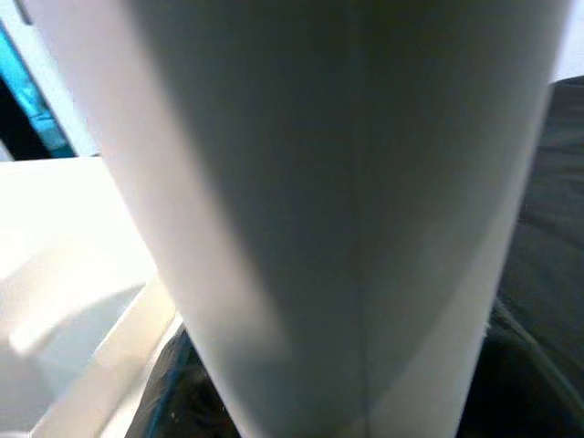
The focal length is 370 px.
For this image, determine the depth of point <308, 126>. In centimetres, please.
4.0 centimeters
Tell me how far it is between point <193, 124> and point <446, 115>. In centimetres, please.
2.9 centimeters
how far away is point <446, 115> from the camera in this shot
In centimetres, please.
4.3 centimeters
Where along the depth axis is point <334, 67>, counting from the camera? In centimetres, please.
3.8 centimeters
the depth at point <181, 67>? In centimetres, please.
4.0 centimeters
